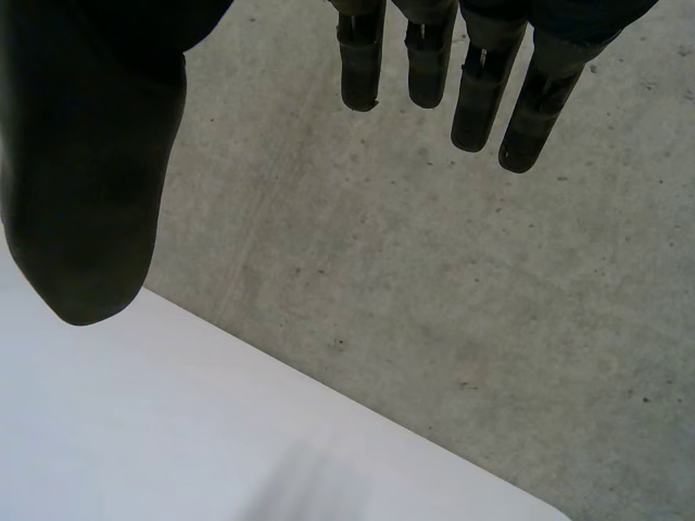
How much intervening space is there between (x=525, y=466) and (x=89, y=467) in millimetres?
591

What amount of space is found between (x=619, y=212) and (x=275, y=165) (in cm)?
51.0

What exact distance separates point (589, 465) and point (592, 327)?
211mm

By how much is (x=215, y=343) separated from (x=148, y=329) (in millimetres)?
103

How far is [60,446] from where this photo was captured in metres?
0.427

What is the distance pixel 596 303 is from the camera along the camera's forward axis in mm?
605

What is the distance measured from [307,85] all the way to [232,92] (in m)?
0.127

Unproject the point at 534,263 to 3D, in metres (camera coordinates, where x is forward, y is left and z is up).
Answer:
(0.619, -0.277, -0.009)

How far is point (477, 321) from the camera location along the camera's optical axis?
2.119 feet

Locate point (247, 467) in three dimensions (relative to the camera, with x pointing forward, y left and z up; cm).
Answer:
(49.6, 11.3, -24.6)

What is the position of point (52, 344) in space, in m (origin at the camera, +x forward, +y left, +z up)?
(0.535, 0.367, -0.111)

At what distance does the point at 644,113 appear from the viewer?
0.566 meters

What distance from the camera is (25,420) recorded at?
43.6cm

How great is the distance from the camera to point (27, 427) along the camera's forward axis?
1.413 ft

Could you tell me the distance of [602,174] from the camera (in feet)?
1.923

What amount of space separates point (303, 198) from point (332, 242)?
0.086 m

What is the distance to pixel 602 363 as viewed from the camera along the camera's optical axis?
2.006 feet

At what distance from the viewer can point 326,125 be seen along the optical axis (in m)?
0.668
